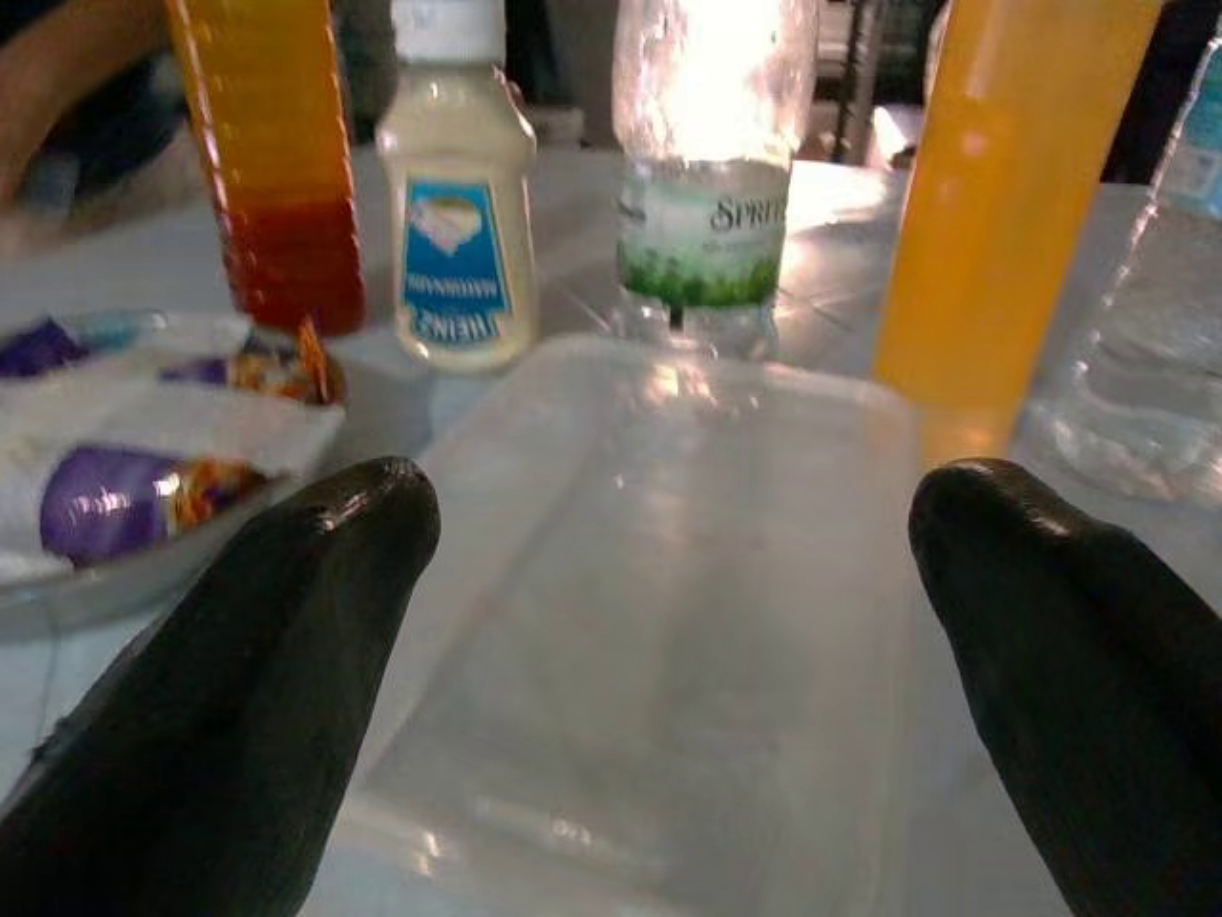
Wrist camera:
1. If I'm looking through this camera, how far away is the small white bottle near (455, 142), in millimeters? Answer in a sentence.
The image puts the small white bottle near (455, 142) at a depth of 284 mm.
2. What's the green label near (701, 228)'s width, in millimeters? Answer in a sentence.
For the green label near (701, 228), the width is 58 mm.
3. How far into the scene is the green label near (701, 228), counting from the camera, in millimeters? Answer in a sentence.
The estimated depth of the green label near (701, 228) from the camera is 265 mm.
